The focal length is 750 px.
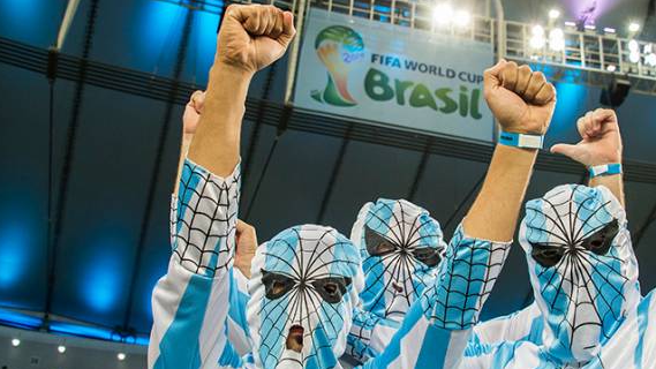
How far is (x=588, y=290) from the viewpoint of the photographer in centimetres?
213

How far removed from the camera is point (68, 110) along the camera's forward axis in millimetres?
16967

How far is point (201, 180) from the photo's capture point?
77.8 inches

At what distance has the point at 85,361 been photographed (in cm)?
2250

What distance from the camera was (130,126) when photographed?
1735 centimetres

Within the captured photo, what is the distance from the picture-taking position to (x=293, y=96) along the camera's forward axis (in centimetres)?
1375

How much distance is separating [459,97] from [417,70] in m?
0.93

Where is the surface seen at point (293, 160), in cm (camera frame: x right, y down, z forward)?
(-79, -55, 1763)

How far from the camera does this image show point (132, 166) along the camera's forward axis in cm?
1800

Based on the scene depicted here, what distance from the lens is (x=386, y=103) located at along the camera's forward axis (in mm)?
13684

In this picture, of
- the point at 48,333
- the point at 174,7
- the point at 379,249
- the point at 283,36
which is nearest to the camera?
the point at 283,36

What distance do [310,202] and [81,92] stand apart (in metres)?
5.67

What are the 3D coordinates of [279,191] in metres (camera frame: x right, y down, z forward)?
(-1.15, 0.18, 18.19)

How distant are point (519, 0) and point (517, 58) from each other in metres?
3.84

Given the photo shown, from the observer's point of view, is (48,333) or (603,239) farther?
(48,333)

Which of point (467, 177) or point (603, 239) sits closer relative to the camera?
point (603, 239)

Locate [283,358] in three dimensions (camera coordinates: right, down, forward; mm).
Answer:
(-129, 508, 2206)

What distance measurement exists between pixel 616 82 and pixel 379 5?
16.9ft

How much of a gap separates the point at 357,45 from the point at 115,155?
22.6 feet

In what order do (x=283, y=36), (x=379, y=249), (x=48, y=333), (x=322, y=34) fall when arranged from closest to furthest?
1. (x=283, y=36)
2. (x=379, y=249)
3. (x=322, y=34)
4. (x=48, y=333)

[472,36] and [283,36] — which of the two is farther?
[472,36]

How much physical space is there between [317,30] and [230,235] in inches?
484

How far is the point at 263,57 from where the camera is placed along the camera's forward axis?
6.63ft
